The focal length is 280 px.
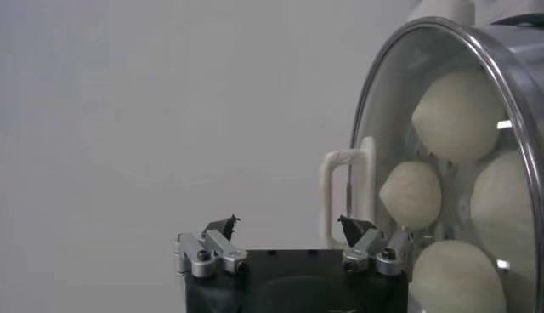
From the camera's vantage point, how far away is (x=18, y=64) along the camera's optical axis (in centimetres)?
57.5

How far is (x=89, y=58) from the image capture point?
1.892 feet

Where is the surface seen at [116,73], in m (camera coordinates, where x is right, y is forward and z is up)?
(-0.326, 0.578, 0.175)

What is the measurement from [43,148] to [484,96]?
28.89 inches

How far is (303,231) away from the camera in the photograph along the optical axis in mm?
578

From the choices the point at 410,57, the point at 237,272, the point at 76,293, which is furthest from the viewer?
the point at 76,293

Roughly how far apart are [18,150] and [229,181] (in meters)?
0.439

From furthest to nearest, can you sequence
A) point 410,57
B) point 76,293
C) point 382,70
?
point 76,293
point 382,70
point 410,57

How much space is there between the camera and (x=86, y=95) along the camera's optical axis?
574 mm

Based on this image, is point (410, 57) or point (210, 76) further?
point (210, 76)

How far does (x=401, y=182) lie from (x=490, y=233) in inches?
4.87

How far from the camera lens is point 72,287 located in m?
0.561

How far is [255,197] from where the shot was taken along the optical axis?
0.578 meters

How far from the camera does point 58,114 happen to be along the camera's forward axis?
574 mm

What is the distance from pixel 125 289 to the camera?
0.562 meters

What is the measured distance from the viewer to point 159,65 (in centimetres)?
58.2

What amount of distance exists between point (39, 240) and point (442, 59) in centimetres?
74.7

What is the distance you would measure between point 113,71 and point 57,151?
7.98 inches

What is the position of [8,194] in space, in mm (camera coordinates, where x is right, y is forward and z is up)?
(-542, 566, -75)

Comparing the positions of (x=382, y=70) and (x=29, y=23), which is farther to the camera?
(x=29, y=23)

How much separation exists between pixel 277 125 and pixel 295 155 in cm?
7.2

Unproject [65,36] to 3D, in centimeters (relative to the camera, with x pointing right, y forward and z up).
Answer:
(-43.6, 57.9, 25.2)

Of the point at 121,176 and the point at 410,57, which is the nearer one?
the point at 410,57
